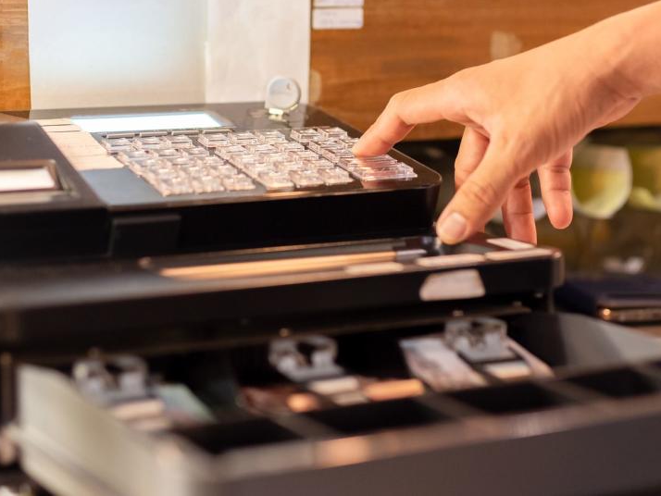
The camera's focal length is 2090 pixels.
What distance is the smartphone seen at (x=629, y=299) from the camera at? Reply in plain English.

It's roughly 5.0 feet from the lens.

